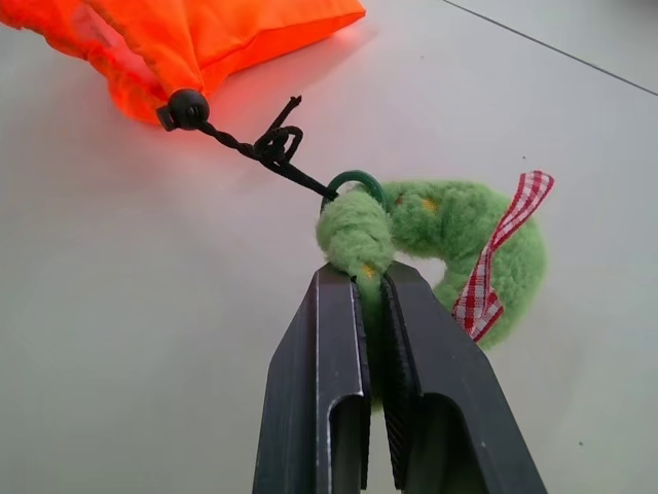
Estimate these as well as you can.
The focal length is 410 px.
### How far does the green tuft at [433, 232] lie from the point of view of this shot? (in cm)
11.0

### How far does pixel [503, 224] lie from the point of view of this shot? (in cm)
10.1

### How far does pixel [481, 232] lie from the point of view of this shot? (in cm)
10.4

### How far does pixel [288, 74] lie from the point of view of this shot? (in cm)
24.7

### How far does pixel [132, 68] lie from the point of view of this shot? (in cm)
19.6

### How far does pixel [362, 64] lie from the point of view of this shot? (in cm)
25.2

